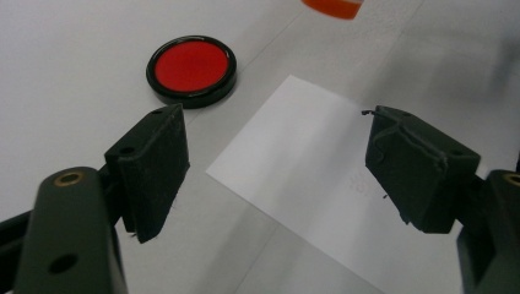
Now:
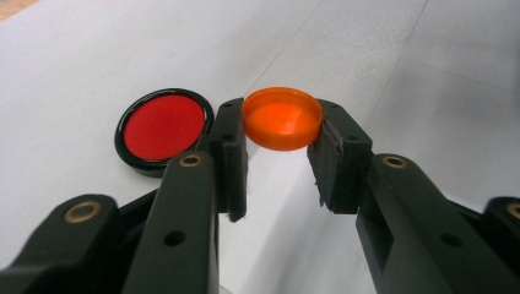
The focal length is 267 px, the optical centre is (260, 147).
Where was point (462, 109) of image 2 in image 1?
[453, 77]
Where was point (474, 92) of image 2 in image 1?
[464, 65]
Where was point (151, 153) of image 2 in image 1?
[179, 86]
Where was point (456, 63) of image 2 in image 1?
[452, 40]
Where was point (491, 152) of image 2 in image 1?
[472, 112]
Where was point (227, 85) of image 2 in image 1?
[247, 40]
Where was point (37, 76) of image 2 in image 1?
[70, 17]
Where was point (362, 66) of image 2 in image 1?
[369, 35]
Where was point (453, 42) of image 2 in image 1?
[451, 23]
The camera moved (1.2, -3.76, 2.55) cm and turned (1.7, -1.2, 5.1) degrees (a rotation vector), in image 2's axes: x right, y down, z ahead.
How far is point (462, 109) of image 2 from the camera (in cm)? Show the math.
In image 1: (453, 77)
Lens distortion: small
Corrected for the turn = (453, 77) rotated by (-1.7, 1.2, -5.1) degrees = (453, 67)
Shift in y = 67 - 109 = -42 px
Pixels from centre = 67 - 147 = -80 px
Depth = (focal length × move down - pixels from centre × move ahead) / shift = (267 × (-3.76) - (-80) × 2.55) / (-42) = (-1003.92 - (-204)) / (-42) = -799.92 / (-42) = 19.0 cm
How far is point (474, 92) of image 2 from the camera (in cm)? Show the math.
In image 1: (464, 65)
Lens distortion: small
Corrected for the turn = (464, 65) rotated by (-1.7, 1.2, -5.1) degrees = (463, 54)
Shift in y = 54 - 92 = -38 px
Pixels from centre = 54 - 147 = -93 px
Depth = (focal length × move down - pixels from centre × move ahead) / shift = (267 × (-3.76) - (-93) × 2.55) / (-38) = (-1003.92 - (-237.15)) / (-38) = -766.77 / (-38) = 20.2 cm
